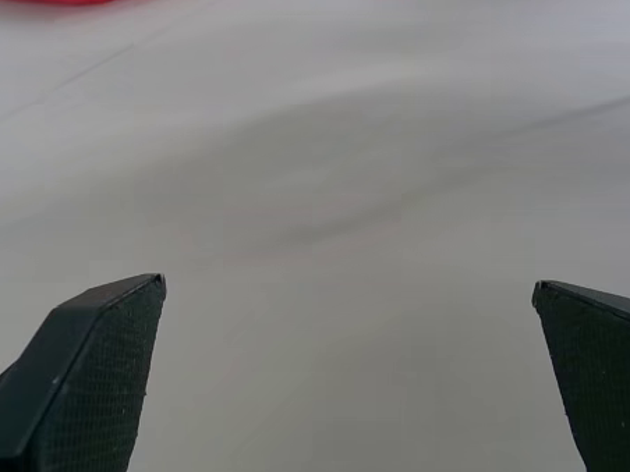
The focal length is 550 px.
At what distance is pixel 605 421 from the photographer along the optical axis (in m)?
0.08

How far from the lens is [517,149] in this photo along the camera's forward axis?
29.0 cm

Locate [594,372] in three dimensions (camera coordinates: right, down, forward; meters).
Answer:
(0.042, 0.021, 0.081)

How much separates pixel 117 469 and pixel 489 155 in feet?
0.83

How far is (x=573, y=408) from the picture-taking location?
87 millimetres

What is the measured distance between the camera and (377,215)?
25.0 centimetres

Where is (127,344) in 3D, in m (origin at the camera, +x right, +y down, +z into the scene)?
(-0.028, 0.016, 0.081)

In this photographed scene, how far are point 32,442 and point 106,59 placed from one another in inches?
18.70

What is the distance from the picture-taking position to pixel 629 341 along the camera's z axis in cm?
7.3

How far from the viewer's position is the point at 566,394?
0.296ft

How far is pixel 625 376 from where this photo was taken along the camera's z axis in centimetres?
7.4

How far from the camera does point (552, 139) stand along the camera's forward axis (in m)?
0.30

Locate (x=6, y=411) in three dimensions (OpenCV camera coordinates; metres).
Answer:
(-0.034, 0.019, 0.058)

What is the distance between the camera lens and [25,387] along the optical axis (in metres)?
0.06
